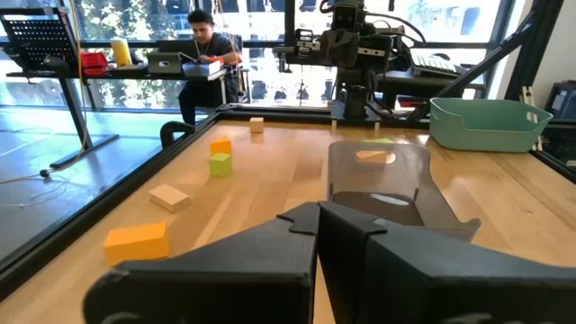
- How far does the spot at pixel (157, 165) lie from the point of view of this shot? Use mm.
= 532
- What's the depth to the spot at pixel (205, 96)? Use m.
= 2.17
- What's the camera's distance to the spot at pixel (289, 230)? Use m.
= 0.07
